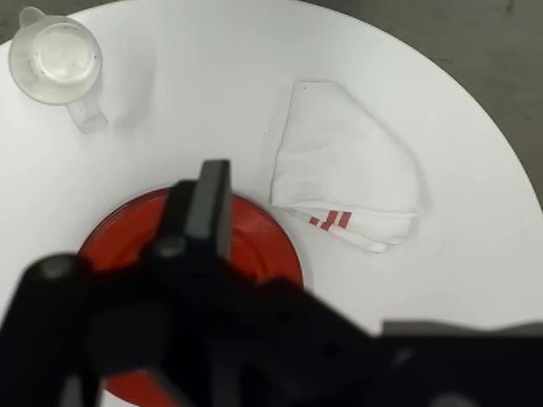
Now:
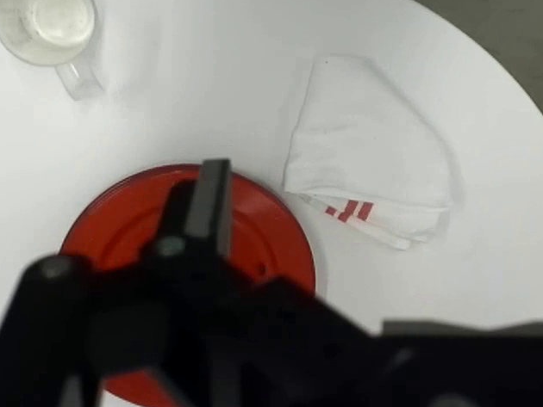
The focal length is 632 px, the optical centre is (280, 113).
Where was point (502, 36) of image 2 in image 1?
[459, 48]
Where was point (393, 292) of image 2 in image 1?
[371, 292]
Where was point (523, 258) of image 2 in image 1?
[486, 254]
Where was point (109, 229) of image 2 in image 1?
[115, 248]
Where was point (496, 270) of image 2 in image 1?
[462, 266]
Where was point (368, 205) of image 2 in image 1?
[347, 214]
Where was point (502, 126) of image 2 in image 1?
[461, 138]
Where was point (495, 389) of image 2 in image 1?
on the gripper
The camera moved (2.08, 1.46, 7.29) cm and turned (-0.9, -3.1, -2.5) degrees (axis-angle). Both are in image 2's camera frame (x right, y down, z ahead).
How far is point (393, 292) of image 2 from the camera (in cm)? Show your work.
Match in image 1: (371, 292)
Lens distortion: small
With the camera's turn undone = (371, 292) rotated by (0.9, 3.1, 2.5) degrees = (398, 287)
Disparity in x = 398 - 393 = 5 px, too small to triangulate
Depth ≈ 70.9 cm
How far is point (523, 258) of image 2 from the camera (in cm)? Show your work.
Match in image 1: (486, 254)
Lens distortion: small
With the camera's turn undone = (486, 254) rotated by (0.9, 3.1, 2.5) degrees = (517, 256)
Disparity in x = 517 - 523 = -6 px, too small to triangulate
Depth ≈ 72.5 cm
